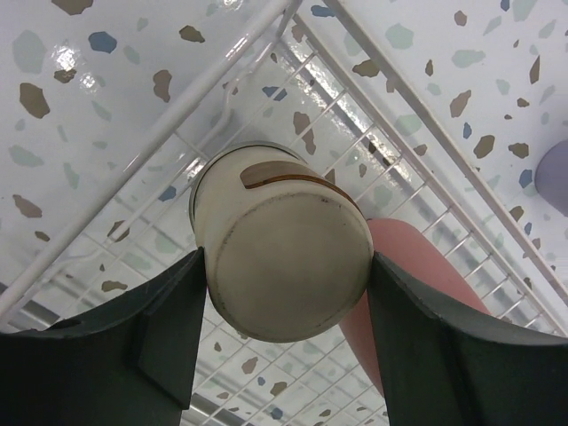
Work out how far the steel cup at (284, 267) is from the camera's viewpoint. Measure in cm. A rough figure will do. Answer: Its depth is about 13 cm.
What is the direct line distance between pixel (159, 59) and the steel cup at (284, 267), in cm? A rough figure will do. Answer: ~17 cm
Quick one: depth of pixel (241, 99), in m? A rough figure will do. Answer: Depth: 0.23 m.
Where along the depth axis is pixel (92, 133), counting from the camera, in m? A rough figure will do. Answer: About 0.23 m from the camera.
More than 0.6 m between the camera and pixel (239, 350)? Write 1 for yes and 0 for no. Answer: 0
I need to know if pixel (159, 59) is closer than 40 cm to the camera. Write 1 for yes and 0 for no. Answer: 1
